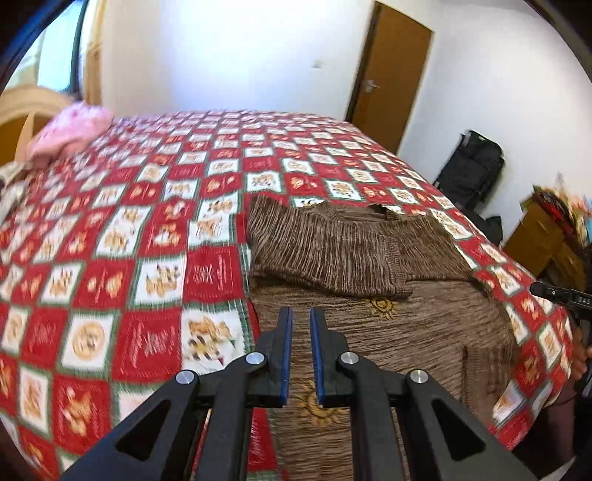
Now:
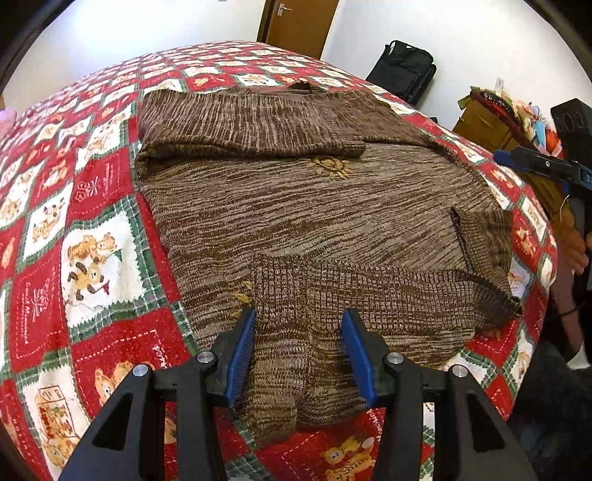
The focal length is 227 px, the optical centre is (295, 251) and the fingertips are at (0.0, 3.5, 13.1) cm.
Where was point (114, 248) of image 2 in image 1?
[230, 337]
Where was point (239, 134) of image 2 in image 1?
[324, 269]
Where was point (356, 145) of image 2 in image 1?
[405, 291]
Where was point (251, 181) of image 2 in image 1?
[326, 314]
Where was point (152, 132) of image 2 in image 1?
[261, 252]
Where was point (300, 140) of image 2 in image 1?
[366, 282]
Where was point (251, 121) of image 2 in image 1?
[334, 253]
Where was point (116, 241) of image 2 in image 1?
[230, 331]
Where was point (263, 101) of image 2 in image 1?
[346, 230]
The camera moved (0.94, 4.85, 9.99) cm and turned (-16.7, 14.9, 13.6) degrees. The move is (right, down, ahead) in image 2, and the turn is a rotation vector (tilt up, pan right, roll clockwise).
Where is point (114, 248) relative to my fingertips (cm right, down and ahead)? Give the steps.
Match in image 1: (230, 337)
Lens distortion: too large to triangulate
Depth ≈ 11.7 cm
Right of the camera ≈ -12.2 cm
Down from the camera ≈ -0.2 cm
Offset = (right, down, depth) − fingertips = (-12.2, -0.2, 11.7) − (0.0, 3.5, 13.1) = (-12.2, -3.7, -1.4) cm
If I closed now, would that point be between the fingertips? no
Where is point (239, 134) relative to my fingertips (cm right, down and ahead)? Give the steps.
Match in image 1: (324, 269)
Lens distortion: too large to triangulate
Depth ≈ 18.6 cm
Right of the camera ≈ -5.2 cm
Down from the camera ≈ -10.8 cm
Offset = (right, down, depth) − fingertips = (-5.2, -10.8, 18.6) − (0.0, 3.5, 13.1) = (-5.2, -14.3, 5.5) cm
If I closed now, would that point be between the fingertips? no
